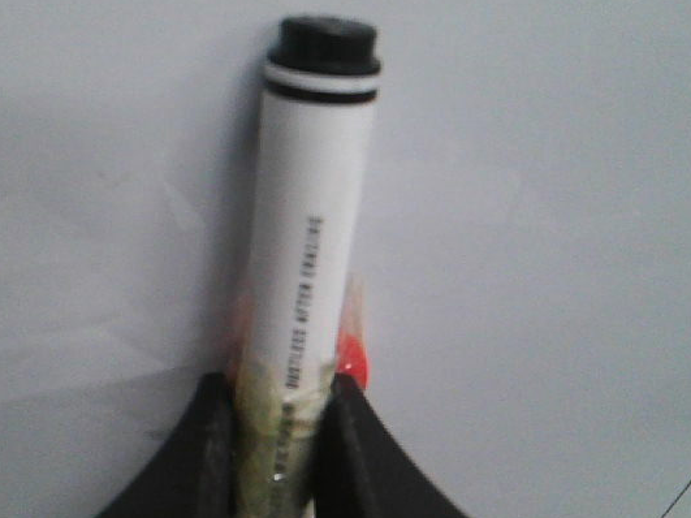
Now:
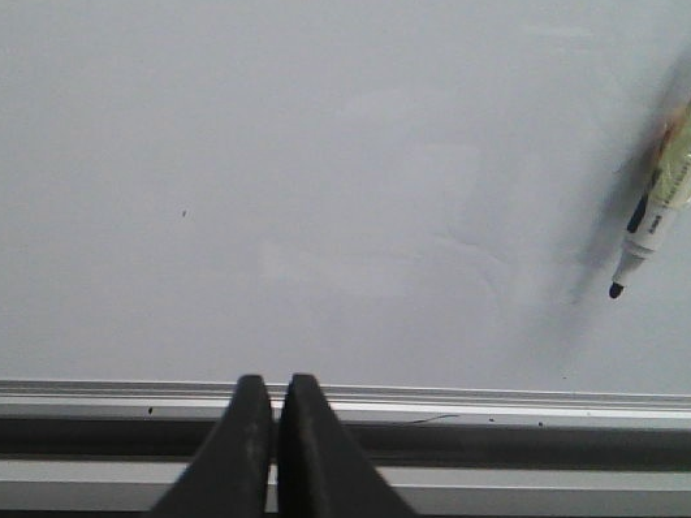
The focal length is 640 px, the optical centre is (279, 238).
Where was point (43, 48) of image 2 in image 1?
out of view
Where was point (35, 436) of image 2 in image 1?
out of view
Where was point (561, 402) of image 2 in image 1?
out of view
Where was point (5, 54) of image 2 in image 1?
out of view
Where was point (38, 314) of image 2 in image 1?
out of view
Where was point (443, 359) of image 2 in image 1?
out of view
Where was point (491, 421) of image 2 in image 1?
out of view
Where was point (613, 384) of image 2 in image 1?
out of view
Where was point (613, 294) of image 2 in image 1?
out of view
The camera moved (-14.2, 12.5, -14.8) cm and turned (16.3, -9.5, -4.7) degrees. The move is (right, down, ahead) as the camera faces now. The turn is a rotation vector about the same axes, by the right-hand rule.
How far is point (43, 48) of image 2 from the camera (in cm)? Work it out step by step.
Match in image 1: out of view, so can't triangulate
Depth by eye ≈ 24.4 cm
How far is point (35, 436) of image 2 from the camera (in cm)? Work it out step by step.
Match in image 1: out of view, so can't triangulate
Depth by eye ≈ 31.4 cm
